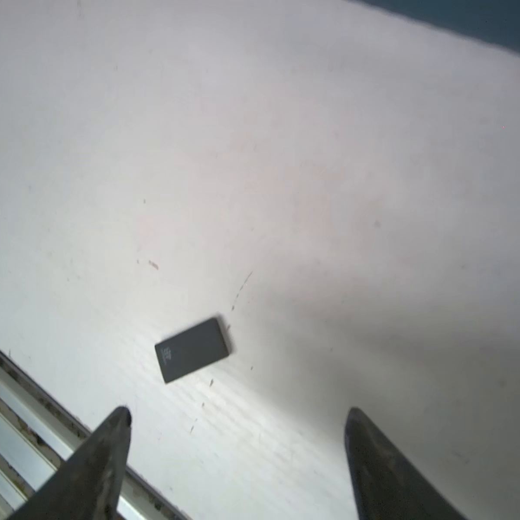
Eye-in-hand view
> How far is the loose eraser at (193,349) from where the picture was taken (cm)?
18.8
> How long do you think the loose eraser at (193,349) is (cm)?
4.6
